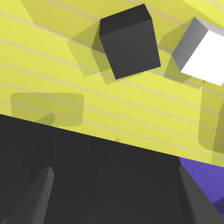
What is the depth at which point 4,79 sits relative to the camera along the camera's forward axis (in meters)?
0.230

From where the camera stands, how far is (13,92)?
0.796 ft

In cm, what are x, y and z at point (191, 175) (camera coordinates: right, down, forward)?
(77.6, 61.3, 188.8)

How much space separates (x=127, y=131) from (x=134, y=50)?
0.154m

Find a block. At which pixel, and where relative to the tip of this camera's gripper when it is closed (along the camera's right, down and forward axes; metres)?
(209,52), offset (0.085, -0.088, 0.056)

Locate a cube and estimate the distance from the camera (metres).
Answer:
[129, 41], 0.158 metres

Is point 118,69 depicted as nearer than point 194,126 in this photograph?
Yes

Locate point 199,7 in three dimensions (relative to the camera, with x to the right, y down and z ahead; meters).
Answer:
(0.081, -0.097, 0.180)

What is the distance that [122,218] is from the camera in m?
0.586

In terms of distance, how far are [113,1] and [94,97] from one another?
11.1 cm

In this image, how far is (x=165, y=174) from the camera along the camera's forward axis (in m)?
0.772

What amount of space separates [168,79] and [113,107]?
7.8cm

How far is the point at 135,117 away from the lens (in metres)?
0.275

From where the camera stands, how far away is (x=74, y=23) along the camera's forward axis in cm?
18.9

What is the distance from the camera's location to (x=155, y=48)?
162 millimetres

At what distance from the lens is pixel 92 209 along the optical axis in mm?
572

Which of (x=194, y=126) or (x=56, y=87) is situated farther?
(x=194, y=126)

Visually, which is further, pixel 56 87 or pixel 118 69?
pixel 56 87

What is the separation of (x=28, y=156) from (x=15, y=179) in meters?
0.079
